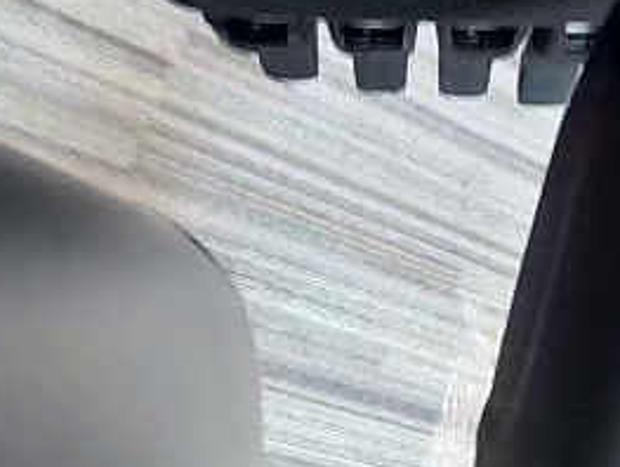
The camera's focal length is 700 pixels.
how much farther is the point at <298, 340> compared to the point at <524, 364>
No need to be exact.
Close to 581 millimetres.

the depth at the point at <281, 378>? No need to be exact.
That's 642 millimetres.

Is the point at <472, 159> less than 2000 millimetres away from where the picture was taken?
Yes.

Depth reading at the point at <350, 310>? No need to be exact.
Around 661 millimetres.

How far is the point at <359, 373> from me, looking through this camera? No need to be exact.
Depth: 662 millimetres.

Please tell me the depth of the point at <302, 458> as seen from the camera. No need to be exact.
647 millimetres.

